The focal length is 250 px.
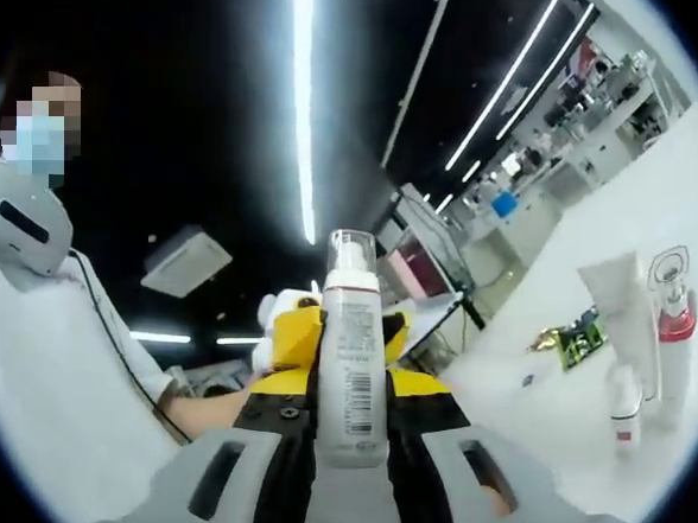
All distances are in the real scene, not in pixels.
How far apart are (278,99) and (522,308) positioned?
7.172ft

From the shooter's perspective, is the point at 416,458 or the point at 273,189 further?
the point at 273,189

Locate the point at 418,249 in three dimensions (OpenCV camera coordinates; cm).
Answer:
(20.5, -3.5, 72.4)

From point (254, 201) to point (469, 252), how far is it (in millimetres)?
2995

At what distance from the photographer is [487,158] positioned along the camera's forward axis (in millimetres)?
4373

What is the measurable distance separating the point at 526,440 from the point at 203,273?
3207mm

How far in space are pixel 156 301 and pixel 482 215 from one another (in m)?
4.82

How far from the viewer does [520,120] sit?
3.49 metres

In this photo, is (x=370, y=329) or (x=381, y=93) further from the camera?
(x=381, y=93)

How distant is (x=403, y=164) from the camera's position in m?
4.18

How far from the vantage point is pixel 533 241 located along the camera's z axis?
222.4 cm

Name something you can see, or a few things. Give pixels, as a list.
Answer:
- white short-sleeved shirt (49,389)
- thin dark cable (116,348)

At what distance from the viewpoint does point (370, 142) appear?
3124 millimetres

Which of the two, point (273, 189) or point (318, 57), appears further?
point (273, 189)

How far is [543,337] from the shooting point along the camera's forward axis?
0.37 metres

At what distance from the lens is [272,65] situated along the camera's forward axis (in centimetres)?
144.0

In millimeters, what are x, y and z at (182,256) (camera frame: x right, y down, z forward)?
(-1758, -47, 2238)

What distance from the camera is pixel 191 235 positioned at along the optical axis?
219.7 centimetres
